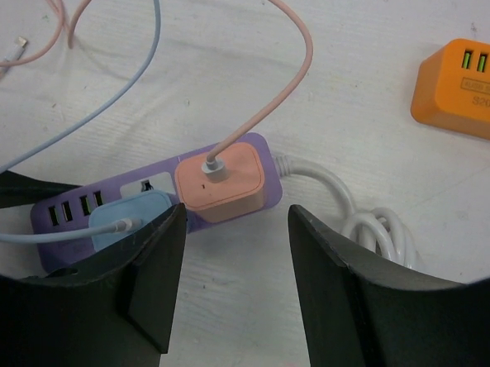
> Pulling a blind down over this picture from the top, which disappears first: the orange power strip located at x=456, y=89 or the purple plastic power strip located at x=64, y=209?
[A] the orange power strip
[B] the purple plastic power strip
[A]
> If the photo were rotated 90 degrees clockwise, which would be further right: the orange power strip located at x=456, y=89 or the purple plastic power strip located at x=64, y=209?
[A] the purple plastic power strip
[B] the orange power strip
[B]
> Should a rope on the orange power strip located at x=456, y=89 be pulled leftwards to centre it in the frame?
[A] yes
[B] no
[A]
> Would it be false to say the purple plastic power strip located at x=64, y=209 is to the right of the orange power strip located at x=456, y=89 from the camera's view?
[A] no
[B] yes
[B]
